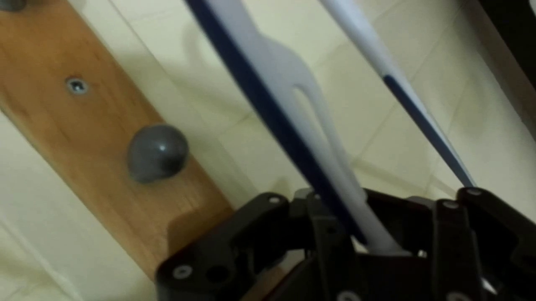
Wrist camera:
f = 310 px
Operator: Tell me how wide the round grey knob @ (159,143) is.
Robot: 0.8 in.
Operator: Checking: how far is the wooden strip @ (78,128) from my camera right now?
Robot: 4.6 in.
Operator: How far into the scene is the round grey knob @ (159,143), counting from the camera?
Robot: 4.0 in.
